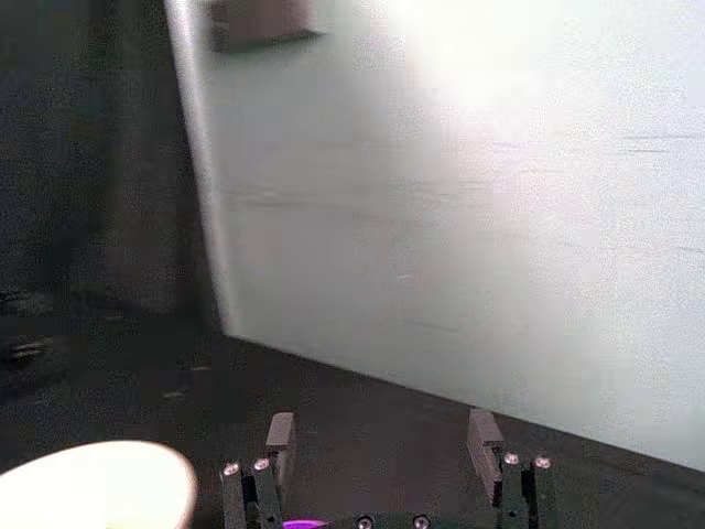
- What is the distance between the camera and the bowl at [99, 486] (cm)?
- 28.4 cm
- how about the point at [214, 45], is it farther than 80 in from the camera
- no
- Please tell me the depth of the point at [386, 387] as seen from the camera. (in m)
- 0.503 m
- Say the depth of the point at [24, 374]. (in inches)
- 21.3 in
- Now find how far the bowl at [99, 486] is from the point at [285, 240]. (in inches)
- 27.0 in
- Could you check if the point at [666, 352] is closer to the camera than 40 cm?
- no
